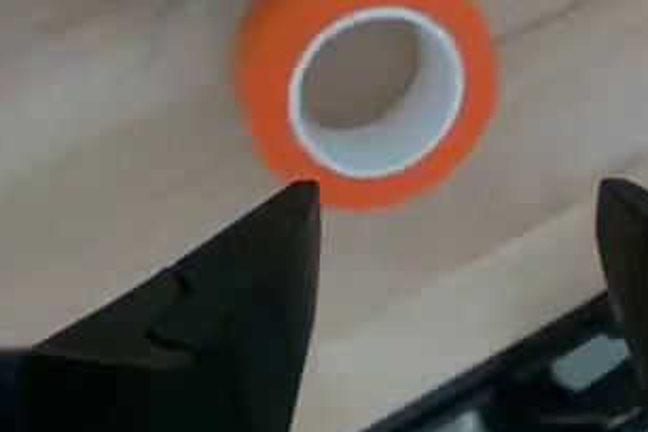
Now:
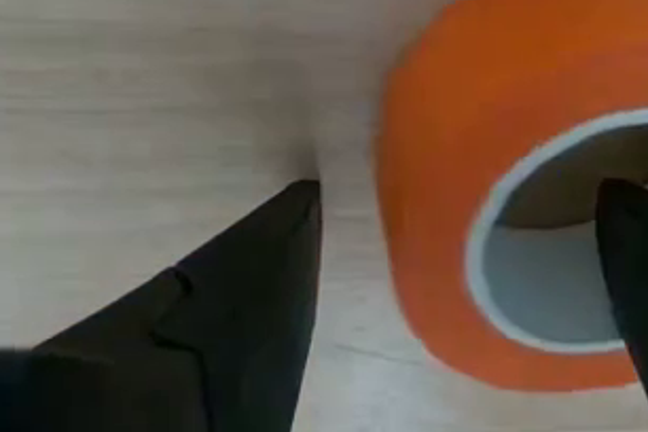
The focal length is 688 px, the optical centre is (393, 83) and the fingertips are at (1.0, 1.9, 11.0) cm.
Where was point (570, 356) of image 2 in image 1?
[409, 168]
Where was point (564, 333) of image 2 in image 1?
[395, 158]
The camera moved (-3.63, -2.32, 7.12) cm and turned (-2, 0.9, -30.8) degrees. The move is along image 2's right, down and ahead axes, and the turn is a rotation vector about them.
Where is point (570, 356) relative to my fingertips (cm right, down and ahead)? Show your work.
Same point in image 1: (409, 168)
Lens distortion: small
With the camera's turn undone = (409, 168) rotated by (2, -0.9, 30.8) degrees = (359, 138)
Disparity in y = 138 − 356 = -218 px
Pixels from centre = 138 − 83 = 55 px
Depth = (focal length × move down − pixels from centre × move ahead) / disparity = (688 × (-2.32) − 55 × 7.12) / (-218) = (-1596.16 − 391.6) / (-218) = -1987.76 / (-218) = 9.1 cm
Right of the camera = (x − centre x) × depth / focal length = (570 − 393) × 9.1 / 688 = 2.3 cm
Down from the camera = (y − centre y) × depth / focal length = (356 − 83) × 9.1 / 688 = 3.6 cm
Offset = (right, down, depth) − fingertips = (2.3, 3.6, 9.1) − (1.0, 1.9, 11.0) = (1.3, 1.7, -1.9) cm
Would the fingertips close on that exact spot? maybe
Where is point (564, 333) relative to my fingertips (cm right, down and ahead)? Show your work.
Same point in image 1: (395, 158)
Lens distortion: small
With the camera's turn undone = (395, 158) rotated by (2, -0.9, 30.8) degrees = (352, 123)
Disparity in x = 352 − 564 = -212 px
Pixels from centre = 352 − 393 = -41 px
Depth = (focal length × move right − pixels from centre × move ahead) / disparity = (688 × (-3.63) − (-41) × 7.12) / (-212) = (-2497.44 − (-291.92)) / (-212) = -2205.52 / (-212) = 10.4 cm
Right of the camera = (x − centre x) × depth / focal length = (564 − 393) × 10.4 / 688 = 2.6 cm
Down from the camera = (y − centre y) × depth / focal length = (333 − 83) × 10.4 / 688 = 3.8 cm
Offset = (right, down, depth) − fingertips = (2.6, 3.8, 10.4) − (1.0, 1.9, 11.0) = (1.6, 1.9, -0.6) cm
Would the fingertips close on that exact spot? maybe
